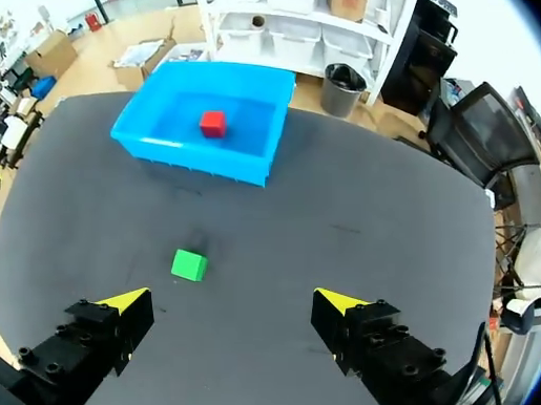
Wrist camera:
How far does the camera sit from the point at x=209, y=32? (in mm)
Depth: 1062 mm.

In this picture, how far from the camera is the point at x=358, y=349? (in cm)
It's roughly 6.9 cm from the lens.

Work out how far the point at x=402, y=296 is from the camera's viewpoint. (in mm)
Depth: 247 mm.

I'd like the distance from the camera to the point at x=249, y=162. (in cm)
About 22.9 cm.

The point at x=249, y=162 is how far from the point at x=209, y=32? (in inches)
Somewhere around 54.2 in.

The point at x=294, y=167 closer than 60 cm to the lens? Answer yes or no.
yes

